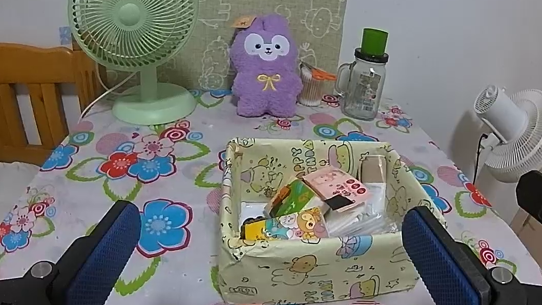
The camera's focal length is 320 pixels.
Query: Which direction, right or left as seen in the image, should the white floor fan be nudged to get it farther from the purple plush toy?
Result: right
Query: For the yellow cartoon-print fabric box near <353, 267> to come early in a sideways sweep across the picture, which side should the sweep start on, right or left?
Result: right
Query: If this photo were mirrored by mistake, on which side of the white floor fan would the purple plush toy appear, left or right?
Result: right
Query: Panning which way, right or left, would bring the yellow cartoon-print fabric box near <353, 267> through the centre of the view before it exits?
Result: right
